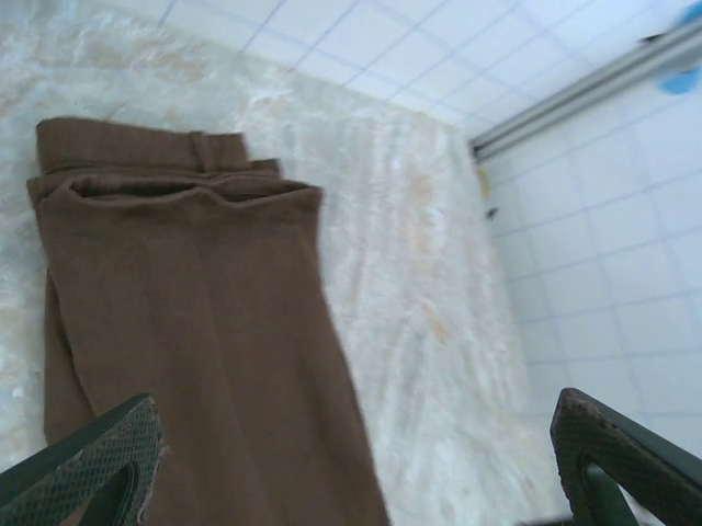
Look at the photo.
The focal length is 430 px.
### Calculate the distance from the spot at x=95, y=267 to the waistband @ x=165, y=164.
They're about 0.093 m apart.

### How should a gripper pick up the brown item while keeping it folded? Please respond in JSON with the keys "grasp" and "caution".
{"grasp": "Grip all the folded layers together and lift slowly, supporting them from below if possible", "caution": "Avoid pinching only the top layer, as the folds may come apart"}

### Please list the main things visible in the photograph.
Folded brown cloth, mottled pale surface, white tiles, metallic bar, dark gripper fingers

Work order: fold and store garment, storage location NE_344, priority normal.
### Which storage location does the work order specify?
NE_344

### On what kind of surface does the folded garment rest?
On a mottled, pale surface

